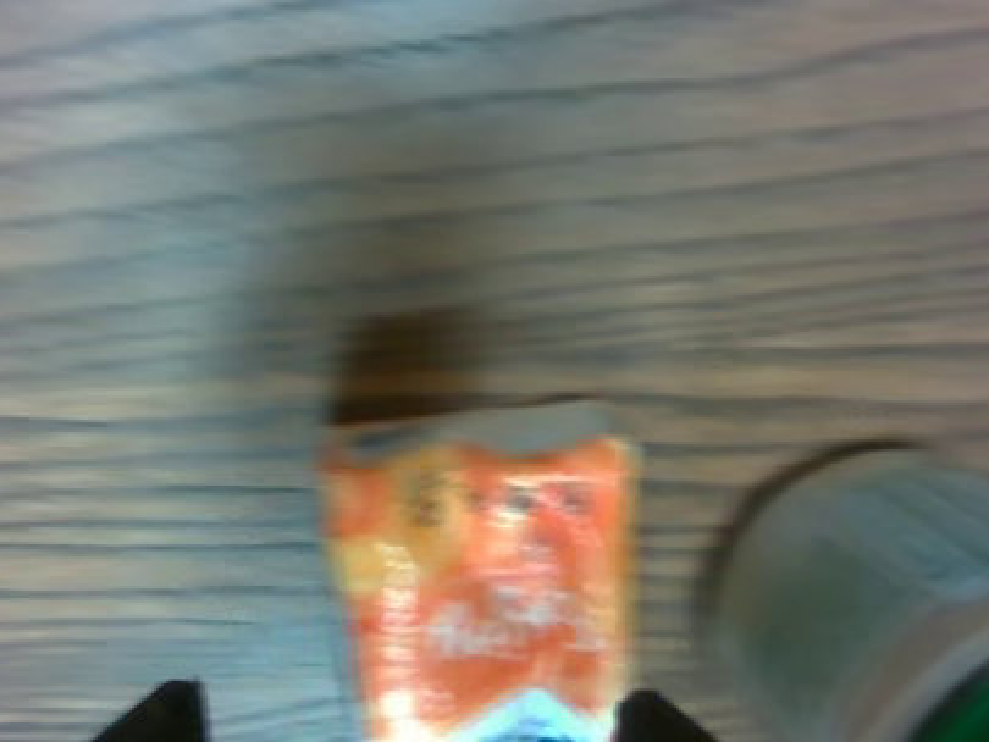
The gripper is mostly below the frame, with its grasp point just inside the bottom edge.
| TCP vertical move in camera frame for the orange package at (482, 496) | up |
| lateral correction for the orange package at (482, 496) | right |
